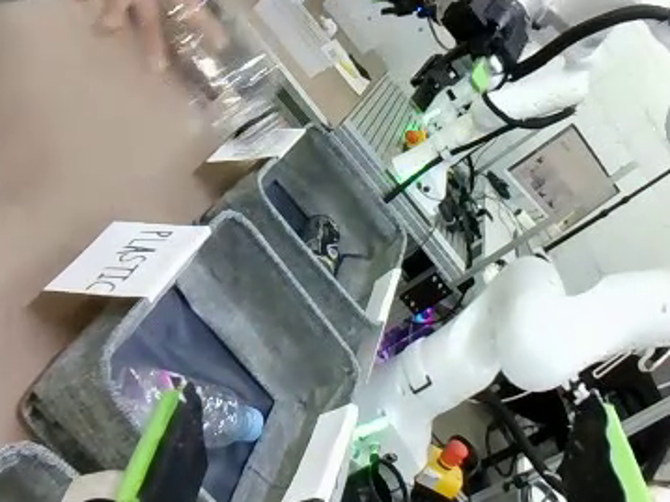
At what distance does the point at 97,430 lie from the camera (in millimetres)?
429

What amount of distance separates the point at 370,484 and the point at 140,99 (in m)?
0.593

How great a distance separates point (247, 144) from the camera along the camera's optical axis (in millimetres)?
847

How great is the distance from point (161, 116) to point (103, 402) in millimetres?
503

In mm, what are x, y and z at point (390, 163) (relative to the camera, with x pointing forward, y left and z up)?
(1938, -161, 253)

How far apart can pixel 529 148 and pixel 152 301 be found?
2.504 m

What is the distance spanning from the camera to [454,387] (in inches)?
37.08

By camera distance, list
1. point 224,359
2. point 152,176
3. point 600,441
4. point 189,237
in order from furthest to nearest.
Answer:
point 152,176
point 224,359
point 189,237
point 600,441

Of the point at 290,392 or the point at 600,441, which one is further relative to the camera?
the point at 290,392

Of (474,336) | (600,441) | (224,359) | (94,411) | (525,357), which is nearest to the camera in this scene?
(600,441)

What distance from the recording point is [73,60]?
2.432 feet

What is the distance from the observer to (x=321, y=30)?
197.9cm

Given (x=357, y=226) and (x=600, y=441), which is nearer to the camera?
(x=600, y=441)

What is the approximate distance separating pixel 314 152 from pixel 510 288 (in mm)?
340

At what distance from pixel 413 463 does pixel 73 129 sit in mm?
694

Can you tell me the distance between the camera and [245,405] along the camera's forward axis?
636 mm

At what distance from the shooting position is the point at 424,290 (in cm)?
201.0

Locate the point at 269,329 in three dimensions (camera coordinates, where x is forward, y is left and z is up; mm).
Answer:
(696, 68, -81)

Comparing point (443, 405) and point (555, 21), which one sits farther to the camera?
point (443, 405)

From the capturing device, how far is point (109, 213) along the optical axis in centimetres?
65.6

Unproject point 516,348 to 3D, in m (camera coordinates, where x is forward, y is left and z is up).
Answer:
(0.850, -0.234, -0.126)

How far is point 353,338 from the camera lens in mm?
755

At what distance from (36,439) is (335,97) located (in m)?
1.547
